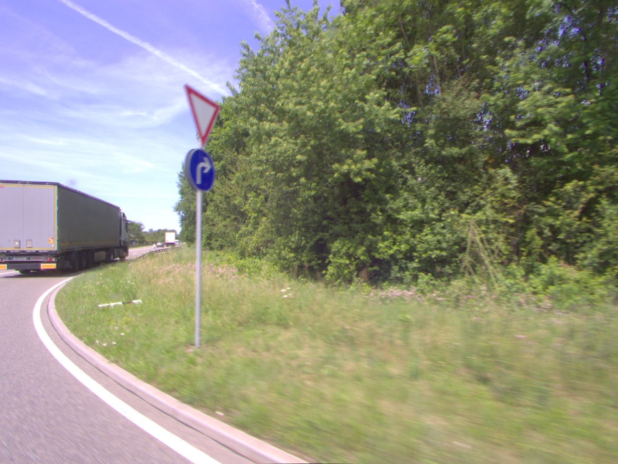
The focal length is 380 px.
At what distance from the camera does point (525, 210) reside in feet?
33.4

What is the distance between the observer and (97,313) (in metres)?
7.61

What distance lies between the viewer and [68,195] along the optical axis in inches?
691

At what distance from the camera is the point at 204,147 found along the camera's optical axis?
5.49 m

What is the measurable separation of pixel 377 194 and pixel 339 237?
5.95ft

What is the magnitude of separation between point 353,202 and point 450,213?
10.0 feet

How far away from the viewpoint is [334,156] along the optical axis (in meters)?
12.1

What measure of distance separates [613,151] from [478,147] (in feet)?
10.2

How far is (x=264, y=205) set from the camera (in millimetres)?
20636

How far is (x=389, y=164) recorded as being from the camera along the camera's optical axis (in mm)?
11950

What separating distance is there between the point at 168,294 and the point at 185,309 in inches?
74.0

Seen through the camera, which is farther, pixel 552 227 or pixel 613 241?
pixel 552 227

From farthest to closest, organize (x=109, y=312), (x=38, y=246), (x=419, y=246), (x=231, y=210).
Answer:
1. (x=231, y=210)
2. (x=38, y=246)
3. (x=419, y=246)
4. (x=109, y=312)

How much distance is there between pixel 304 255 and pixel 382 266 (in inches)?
113

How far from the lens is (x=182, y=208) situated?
43769 millimetres

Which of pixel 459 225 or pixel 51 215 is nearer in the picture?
pixel 459 225

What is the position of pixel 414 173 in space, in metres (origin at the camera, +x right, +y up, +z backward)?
(3.51, 1.86, -12.60)

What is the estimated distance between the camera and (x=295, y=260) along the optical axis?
534 inches

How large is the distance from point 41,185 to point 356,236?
13536 mm

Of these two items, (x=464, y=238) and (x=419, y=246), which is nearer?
(x=419, y=246)

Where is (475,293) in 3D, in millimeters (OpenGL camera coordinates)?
(4124, -1460, -9401)

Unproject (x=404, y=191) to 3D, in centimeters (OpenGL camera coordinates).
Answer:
(320, 130, -1264)

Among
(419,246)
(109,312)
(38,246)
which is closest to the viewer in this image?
(109,312)
